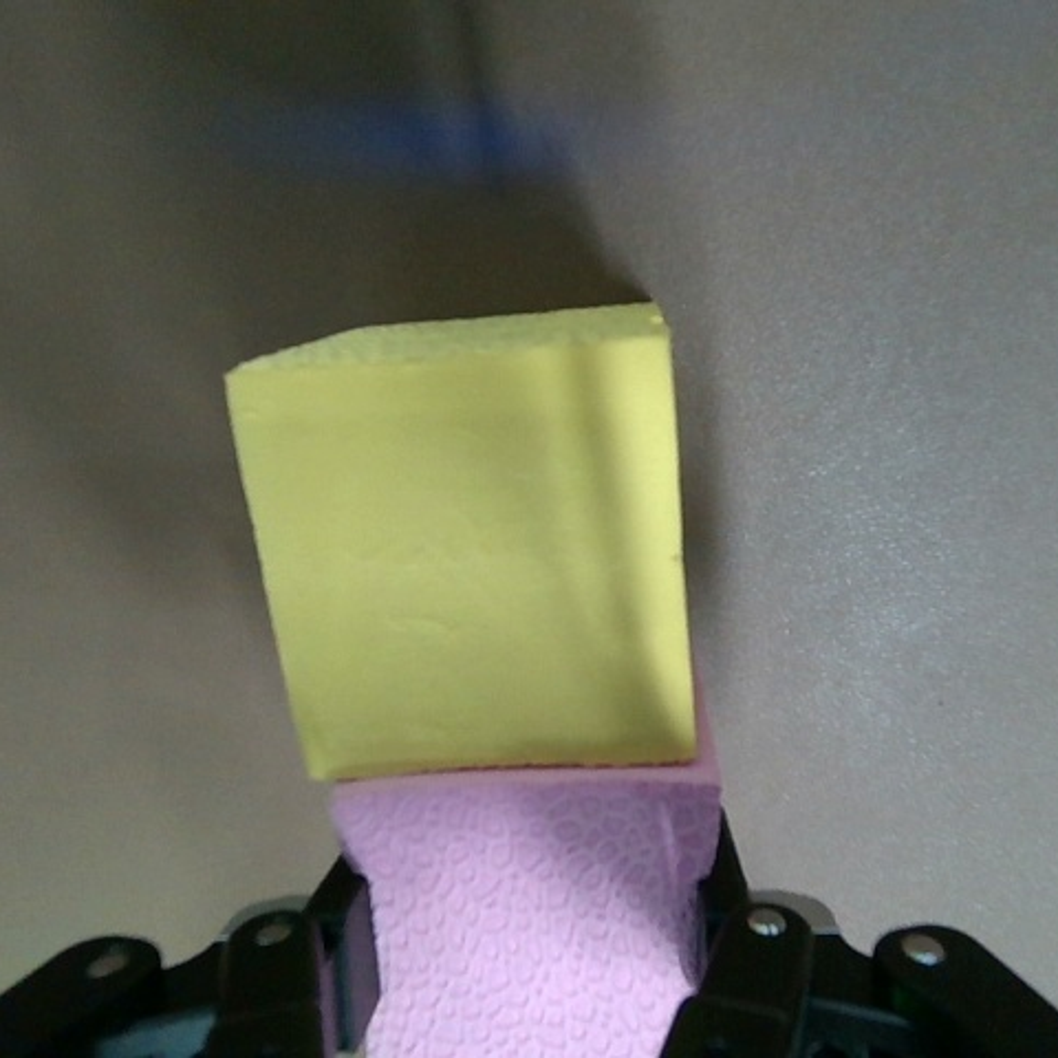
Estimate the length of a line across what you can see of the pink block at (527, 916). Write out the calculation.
Real size: about 4.9 cm
Endpoints: (375, 927), (700, 904)
Apparent size = sqrt((700 - 375)^2 + (927 - 904)^2) = 326 px
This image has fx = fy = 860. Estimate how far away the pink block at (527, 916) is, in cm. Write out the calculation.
Distance = focal length * real size / apparent size = 860 * 4.9 / 326 = 12.9 cm
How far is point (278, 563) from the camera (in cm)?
11.5
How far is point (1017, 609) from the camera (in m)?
0.177
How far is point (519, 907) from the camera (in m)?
0.126
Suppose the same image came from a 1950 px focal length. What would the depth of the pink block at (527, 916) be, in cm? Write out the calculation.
Distance = focal length * real size / apparent size = 1950 * 4.9 / 326 = 29.3 cm
